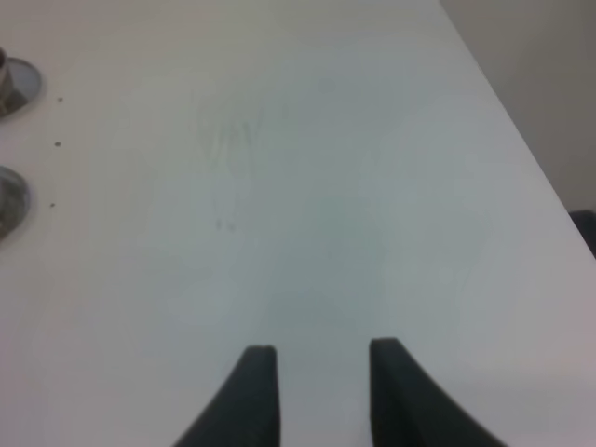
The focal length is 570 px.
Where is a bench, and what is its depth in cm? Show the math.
Position in the image: (326, 186)
Endpoints: (19, 223), (573, 223)
Span in pixels = 573 - 19 = 554 px
Physical span ≈ 46.7 cm
Distance from the camera = focal length × physical span / span in pixels = 570 × 46.7 / 554 = 48.0 cm
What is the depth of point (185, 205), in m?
0.49
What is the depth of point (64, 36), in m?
0.62
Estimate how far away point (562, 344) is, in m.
0.43
